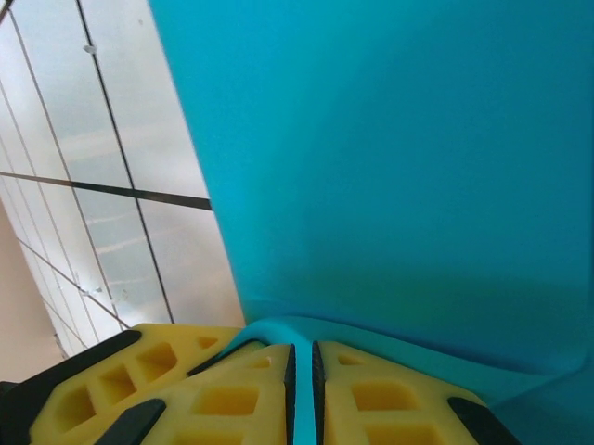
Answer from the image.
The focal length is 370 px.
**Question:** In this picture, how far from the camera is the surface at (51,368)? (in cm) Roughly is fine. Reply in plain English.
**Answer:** Depth: 11 cm.

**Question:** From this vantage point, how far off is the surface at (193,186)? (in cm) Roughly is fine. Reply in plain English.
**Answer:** Looks like 12 cm.

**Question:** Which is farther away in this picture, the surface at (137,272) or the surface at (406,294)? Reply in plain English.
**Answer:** The surface at (137,272) is further.

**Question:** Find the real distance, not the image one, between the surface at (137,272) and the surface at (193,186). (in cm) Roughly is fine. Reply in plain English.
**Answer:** 9 cm

